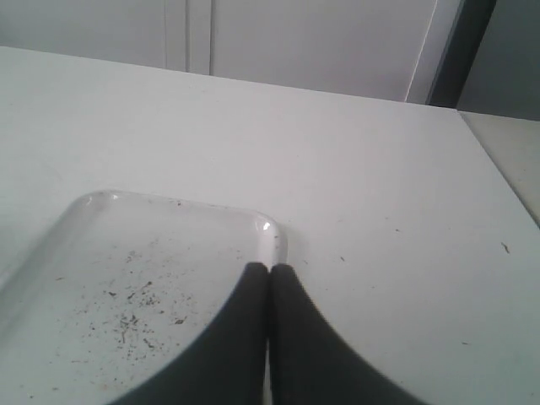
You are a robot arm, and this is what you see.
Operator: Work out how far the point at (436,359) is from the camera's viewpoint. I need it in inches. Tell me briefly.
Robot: From where the picture was taken, the point at (436,359) is about 11.7 in away.
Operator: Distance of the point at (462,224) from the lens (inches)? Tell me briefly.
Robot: Relative to the camera, the point at (462,224) sits at a depth of 17.0 in.
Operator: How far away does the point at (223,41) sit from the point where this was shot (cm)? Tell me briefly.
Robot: From where the picture was taken, the point at (223,41) is about 90.6 cm away.
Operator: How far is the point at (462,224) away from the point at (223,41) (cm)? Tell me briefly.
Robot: As the crow flies, the point at (462,224) to the point at (223,41) is 66.3 cm.
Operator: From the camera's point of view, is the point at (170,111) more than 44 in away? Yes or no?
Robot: no
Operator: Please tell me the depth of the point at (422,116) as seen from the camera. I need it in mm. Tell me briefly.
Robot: From the lens, the point at (422,116) is about 659 mm away.
